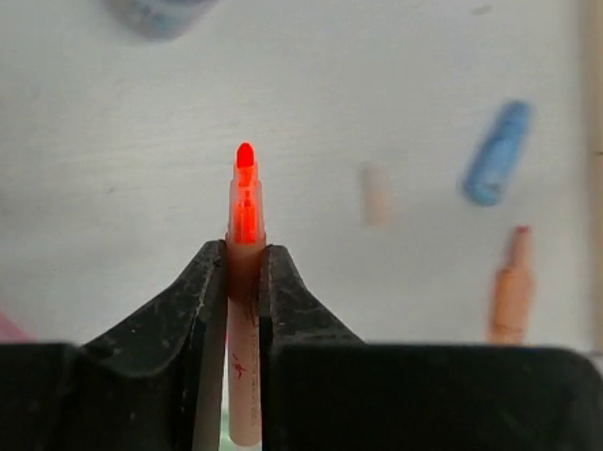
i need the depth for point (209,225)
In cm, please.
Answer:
It's roughly 30.3 cm from the lens.
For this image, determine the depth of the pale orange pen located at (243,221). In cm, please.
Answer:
I'd say 13.4 cm.
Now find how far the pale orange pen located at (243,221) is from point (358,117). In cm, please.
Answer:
22.2 cm or so.
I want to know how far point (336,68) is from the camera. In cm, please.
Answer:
Roughly 33.0 cm from the viewpoint.
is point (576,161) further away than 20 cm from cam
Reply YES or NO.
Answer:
YES
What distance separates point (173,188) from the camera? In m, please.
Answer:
0.292 m from the camera.
